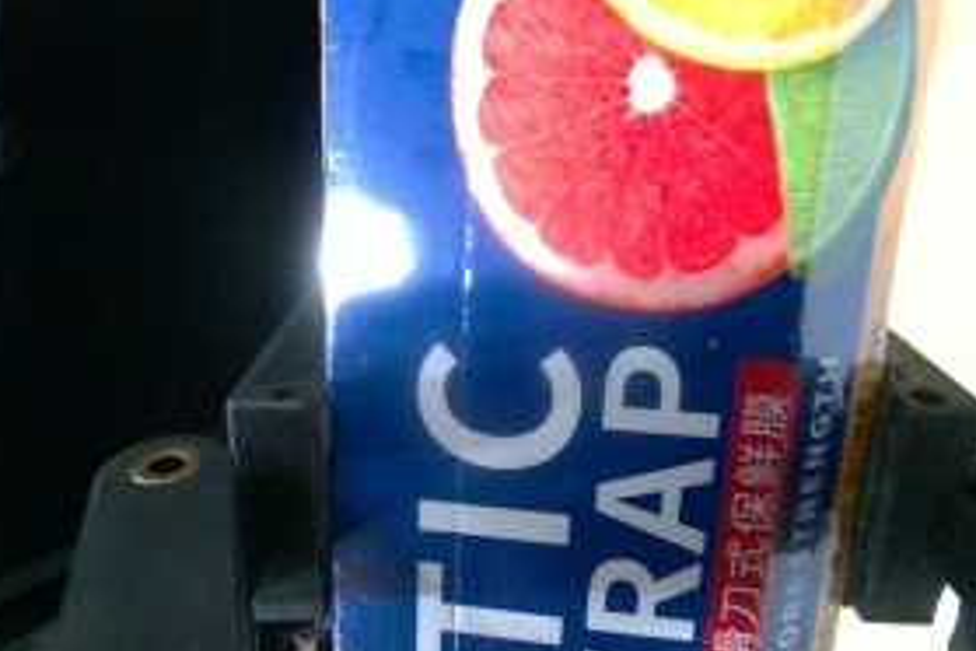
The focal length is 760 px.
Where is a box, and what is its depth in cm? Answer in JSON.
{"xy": [613, 145], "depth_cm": 6.9}
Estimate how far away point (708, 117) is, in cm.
6.8
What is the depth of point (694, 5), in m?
0.066
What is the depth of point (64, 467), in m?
0.914
